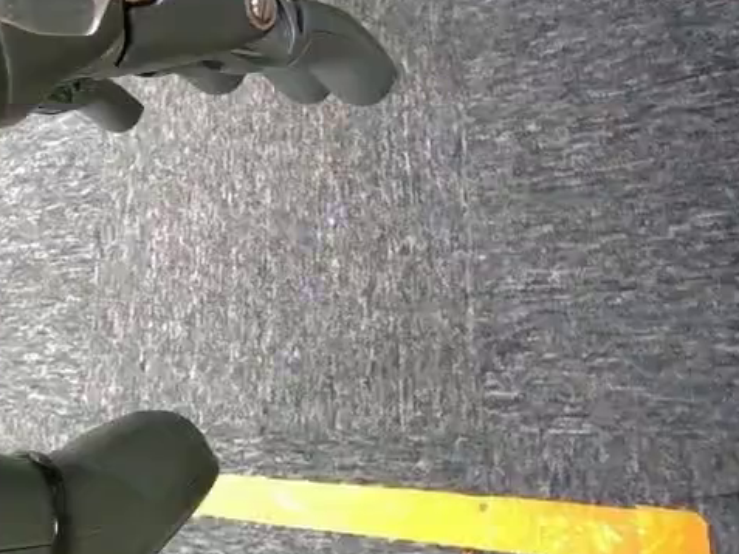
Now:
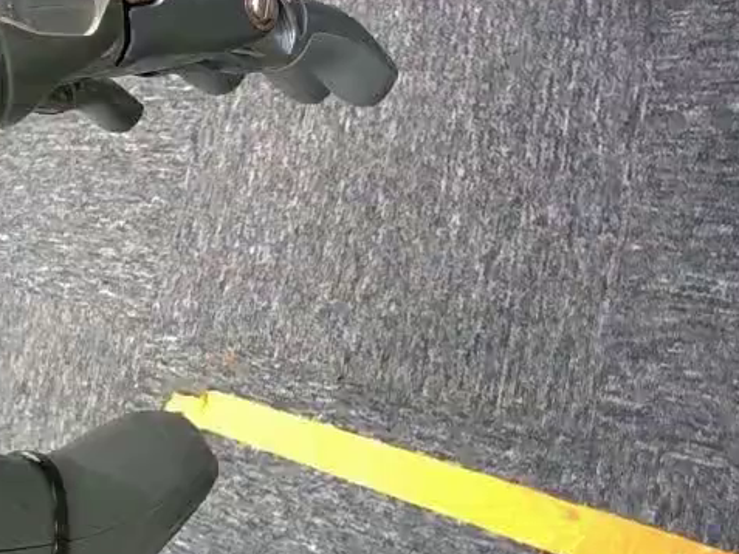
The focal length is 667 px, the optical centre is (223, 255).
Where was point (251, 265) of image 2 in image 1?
[166, 341]
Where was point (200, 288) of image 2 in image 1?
[123, 373]
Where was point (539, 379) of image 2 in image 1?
[431, 390]
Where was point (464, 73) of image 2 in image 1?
[318, 137]
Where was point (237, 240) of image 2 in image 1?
[150, 321]
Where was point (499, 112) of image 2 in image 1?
[353, 164]
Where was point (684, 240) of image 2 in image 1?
[519, 243]
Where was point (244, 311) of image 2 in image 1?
[166, 386]
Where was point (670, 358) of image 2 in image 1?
[530, 346]
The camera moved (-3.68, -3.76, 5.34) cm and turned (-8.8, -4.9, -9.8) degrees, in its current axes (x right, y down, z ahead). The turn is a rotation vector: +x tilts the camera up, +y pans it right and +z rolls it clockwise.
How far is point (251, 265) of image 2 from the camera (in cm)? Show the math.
Same point in image 1: (166, 341)
Lens distortion: small
Corrected for the turn = (166, 341) rotated by (8.8, 4.9, 9.8) degrees = (218, 232)
Parallax in x = 218 − 251 = -33 px
Pixels from centre = 218 − 223 = -5 px
Depth = (focal length × move right − pixels from centre × move ahead) / parallax = (667 × (-3.68) − (-5) × 5.34) / (-33) = (-2454.56 − (-26.7)) / (-33) = -2427.86 / (-33) = 73.6 cm
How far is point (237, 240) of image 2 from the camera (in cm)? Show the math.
Same point in image 1: (150, 321)
Lens distortion: small
Corrected for the turn = (150, 321) rotated by (8.8, 4.9, 9.8) degrees = (206, 210)
Parallax in x = 206 − 237 = -31 px
Pixels from centre = 206 − 223 = -17 px
Depth = (focal length × move right − pixels from centre × move ahead) / parallax = (667 × (-3.68) − (-17) × 5.34) / (-31) = (-2454.56 − (-90.78)) / (-31) = -2363.78 / (-31) = 76.3 cm
